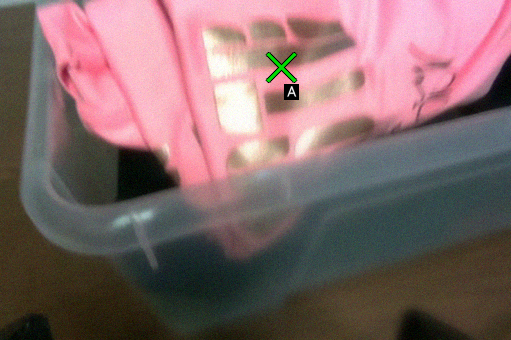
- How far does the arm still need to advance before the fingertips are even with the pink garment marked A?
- about 7.4 centimeters
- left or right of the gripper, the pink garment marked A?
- right
